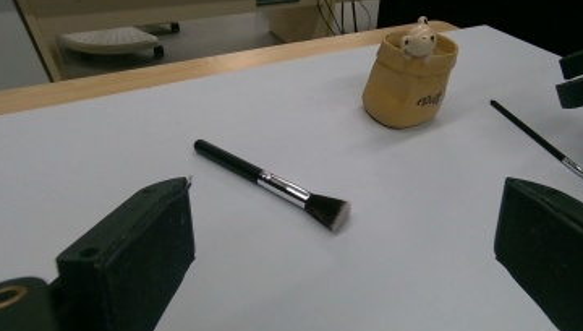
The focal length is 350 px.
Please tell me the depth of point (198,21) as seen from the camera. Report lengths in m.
2.262m.
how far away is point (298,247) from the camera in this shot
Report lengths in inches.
9.5in.
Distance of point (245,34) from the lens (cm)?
213.8cm.
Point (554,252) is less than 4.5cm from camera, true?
No.
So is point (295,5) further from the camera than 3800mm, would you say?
No.
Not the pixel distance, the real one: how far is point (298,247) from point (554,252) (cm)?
18.2cm.
